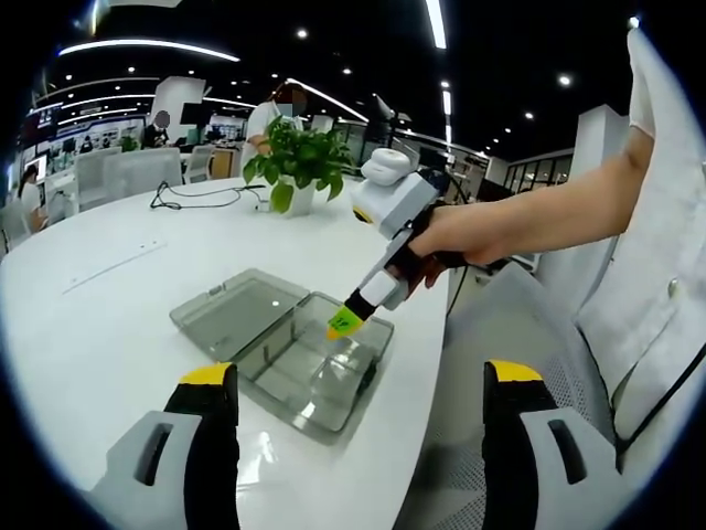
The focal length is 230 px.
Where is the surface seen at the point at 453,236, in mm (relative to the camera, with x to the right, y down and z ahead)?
(86, -24, 194)

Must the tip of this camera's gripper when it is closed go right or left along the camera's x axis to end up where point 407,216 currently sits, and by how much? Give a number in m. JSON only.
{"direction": "right", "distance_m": 0.042}

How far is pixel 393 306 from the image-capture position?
0.225 m

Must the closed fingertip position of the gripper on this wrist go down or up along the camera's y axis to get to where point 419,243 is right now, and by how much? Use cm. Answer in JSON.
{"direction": "up", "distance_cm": 7.7}

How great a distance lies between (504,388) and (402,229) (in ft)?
0.524

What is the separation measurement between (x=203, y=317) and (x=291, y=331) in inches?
4.51

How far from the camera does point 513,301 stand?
272mm

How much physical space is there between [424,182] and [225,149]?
4.911 m

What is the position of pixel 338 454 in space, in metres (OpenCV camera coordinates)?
(-0.018, 0.174, 0.159)

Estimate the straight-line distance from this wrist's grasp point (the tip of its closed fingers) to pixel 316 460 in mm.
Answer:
127

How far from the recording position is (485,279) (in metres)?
2.580

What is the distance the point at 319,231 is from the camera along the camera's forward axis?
64.6cm

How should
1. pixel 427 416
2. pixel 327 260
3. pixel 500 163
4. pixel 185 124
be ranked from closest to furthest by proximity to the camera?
1. pixel 427 416
2. pixel 327 260
3. pixel 185 124
4. pixel 500 163

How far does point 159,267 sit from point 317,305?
1.037 ft

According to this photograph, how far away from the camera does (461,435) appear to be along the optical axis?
18.1 cm

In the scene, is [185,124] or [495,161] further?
[495,161]

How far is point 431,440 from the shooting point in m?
0.193

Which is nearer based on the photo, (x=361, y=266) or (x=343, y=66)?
(x=361, y=266)

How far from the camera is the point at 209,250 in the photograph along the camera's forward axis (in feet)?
1.368

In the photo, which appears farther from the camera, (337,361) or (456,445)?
(337,361)

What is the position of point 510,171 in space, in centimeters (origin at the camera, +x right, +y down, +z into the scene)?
(383.5, -232.3, 460.5)

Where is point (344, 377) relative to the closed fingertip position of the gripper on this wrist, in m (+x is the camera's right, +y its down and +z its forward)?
(-0.019, 0.071, 0.130)

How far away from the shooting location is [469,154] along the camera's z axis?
15.956ft

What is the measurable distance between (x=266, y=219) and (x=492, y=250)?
0.613 metres

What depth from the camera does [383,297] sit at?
0.205 metres

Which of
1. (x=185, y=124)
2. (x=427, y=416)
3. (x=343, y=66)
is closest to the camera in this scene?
(x=427, y=416)

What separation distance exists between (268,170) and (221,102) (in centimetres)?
550.5
